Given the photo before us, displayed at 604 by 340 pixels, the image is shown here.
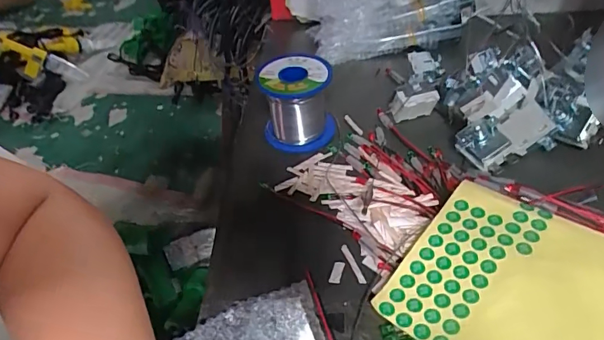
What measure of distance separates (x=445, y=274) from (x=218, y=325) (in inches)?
5.81

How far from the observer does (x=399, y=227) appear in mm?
331

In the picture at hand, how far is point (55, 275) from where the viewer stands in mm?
235

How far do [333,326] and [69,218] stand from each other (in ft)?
0.56

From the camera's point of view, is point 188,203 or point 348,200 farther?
point 188,203

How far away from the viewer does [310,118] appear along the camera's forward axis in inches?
15.71

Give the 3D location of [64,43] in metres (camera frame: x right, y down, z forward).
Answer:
(-1.149, -0.612, 2.165)

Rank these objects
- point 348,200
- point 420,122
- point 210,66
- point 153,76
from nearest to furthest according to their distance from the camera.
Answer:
point 348,200
point 420,122
point 210,66
point 153,76

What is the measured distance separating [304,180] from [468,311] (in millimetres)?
164

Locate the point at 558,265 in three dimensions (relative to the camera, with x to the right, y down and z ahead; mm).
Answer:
(157, 58, 275)

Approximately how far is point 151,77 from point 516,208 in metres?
2.01

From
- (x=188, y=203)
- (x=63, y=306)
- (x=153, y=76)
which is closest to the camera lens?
(x=63, y=306)

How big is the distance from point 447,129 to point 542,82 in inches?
3.52

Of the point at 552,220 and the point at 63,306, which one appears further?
the point at 552,220

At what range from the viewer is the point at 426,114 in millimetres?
429

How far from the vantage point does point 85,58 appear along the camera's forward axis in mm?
2233

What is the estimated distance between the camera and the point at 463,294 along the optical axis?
0.897ft

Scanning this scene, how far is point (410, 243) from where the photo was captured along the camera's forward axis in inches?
12.24

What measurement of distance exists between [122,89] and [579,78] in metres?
2.01

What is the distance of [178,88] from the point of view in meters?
2.01

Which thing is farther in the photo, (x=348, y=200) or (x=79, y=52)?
(x=79, y=52)

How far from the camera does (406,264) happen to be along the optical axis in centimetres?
29.7

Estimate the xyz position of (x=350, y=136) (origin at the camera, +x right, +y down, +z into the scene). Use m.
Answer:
(0.044, -0.030, 0.409)
